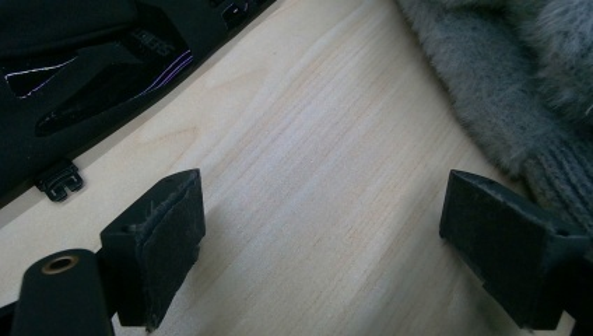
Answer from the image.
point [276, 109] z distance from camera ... 5in.
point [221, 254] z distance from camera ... 4in.
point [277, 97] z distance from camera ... 5in.
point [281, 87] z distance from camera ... 5in.
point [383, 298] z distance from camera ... 4in.
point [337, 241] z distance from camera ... 4in.
